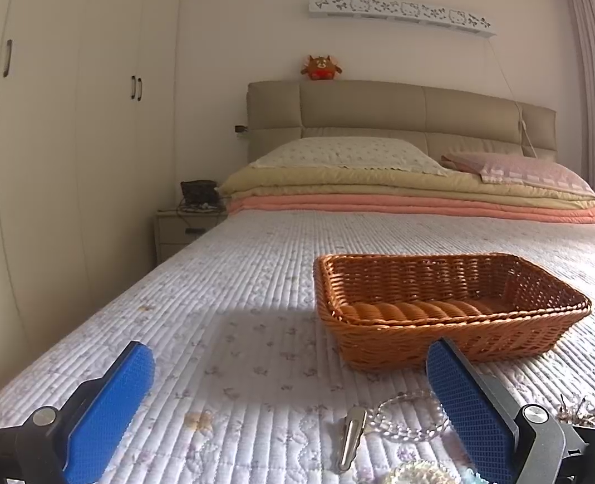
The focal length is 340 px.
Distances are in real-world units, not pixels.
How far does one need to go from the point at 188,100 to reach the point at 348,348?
6.625 feet

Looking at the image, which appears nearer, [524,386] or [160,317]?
[524,386]

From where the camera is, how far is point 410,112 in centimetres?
167.1

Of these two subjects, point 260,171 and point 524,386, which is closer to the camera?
point 524,386

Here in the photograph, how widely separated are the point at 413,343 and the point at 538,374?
0.14m

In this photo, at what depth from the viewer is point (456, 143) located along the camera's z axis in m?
1.66

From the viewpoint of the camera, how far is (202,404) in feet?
0.78

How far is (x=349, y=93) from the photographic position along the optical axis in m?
1.69

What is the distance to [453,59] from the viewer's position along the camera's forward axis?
1710 millimetres

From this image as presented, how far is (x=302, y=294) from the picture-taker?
46.1 centimetres

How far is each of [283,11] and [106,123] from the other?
4.073 ft

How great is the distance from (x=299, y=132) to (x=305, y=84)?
11.17 inches

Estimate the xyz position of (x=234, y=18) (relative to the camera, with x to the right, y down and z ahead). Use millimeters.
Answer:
(-379, -1380, 1763)

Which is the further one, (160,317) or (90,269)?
(90,269)

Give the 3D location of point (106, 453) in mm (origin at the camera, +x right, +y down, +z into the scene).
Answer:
(-52, 57, 69)

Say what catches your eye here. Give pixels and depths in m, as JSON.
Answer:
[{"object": "empty woven wicker basket", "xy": [447, 320], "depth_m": 0.246}, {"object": "quilted bedspread", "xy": [236, 270], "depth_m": 0.562}]

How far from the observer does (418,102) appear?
166.1cm

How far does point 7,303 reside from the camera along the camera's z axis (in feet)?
2.46
